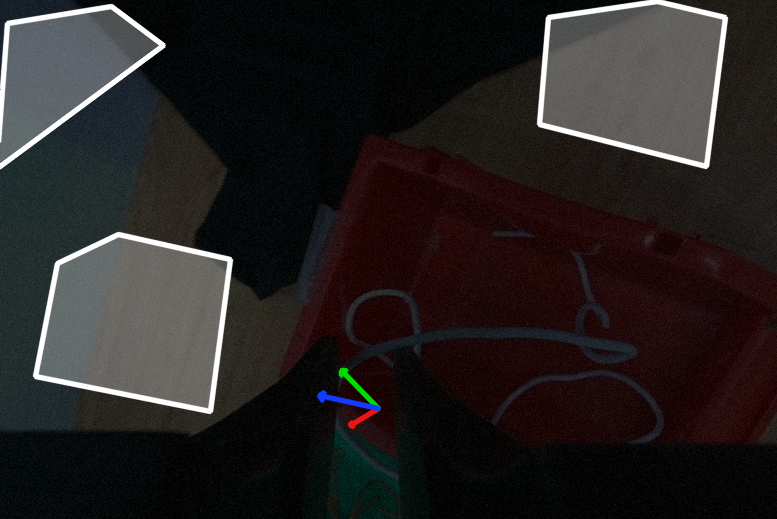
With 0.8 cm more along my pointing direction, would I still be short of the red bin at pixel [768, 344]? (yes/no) Yes.
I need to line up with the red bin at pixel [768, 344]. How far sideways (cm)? right: 13.9
